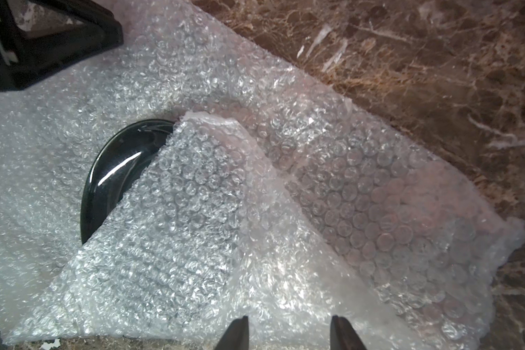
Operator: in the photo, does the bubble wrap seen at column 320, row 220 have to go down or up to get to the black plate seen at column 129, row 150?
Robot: Up.
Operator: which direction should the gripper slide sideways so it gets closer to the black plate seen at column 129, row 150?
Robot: Left.
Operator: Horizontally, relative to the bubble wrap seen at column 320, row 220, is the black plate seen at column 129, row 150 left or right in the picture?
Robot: Left.
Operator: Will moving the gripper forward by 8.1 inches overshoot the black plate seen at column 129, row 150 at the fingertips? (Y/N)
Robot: Y.
